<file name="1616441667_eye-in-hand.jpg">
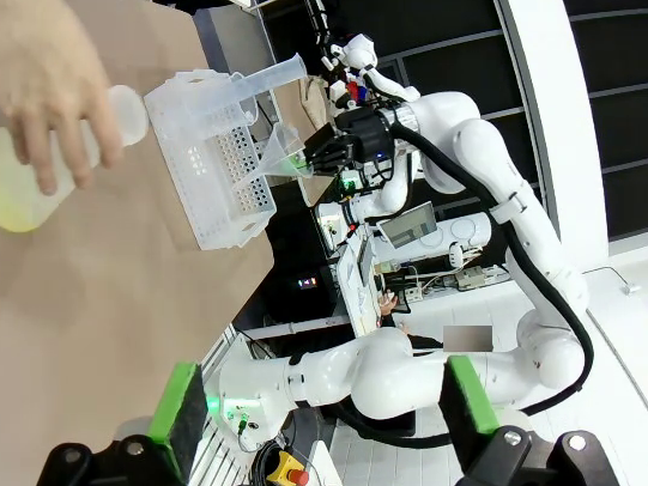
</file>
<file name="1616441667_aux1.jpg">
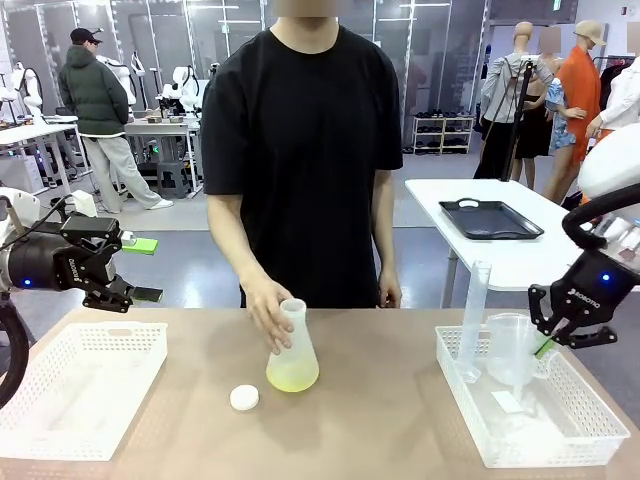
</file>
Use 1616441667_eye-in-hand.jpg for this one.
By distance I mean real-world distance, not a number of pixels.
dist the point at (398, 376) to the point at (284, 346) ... 199.2 cm
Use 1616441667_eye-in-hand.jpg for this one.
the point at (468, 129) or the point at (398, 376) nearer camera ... the point at (468, 129)
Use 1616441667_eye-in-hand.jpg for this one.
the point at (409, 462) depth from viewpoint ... 279.9 cm
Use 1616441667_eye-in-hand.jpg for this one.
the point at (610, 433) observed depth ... 228.6 cm
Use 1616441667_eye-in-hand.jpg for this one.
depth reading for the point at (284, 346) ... 262.9 cm
